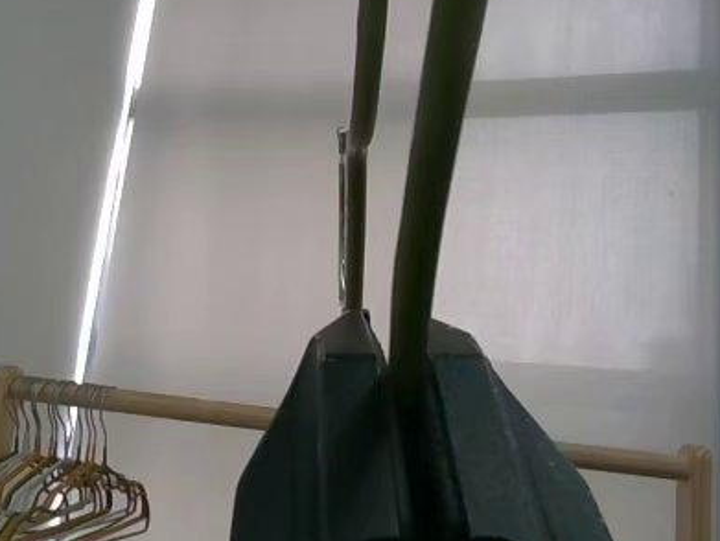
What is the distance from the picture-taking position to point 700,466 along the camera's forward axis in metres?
0.749

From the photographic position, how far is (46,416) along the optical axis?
0.796 meters

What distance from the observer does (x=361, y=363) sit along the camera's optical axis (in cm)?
7.5

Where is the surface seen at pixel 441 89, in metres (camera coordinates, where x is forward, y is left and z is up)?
(0.063, -0.007, 0.015)

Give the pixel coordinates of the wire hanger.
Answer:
(446,96)

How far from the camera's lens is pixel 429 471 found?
0.066 meters

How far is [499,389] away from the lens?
7.4 cm

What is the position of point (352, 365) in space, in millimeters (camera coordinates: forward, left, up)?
(74, 1, -10)

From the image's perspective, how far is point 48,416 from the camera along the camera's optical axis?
2.611 ft

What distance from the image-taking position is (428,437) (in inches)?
2.69

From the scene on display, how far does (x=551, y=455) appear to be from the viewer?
0.070 m
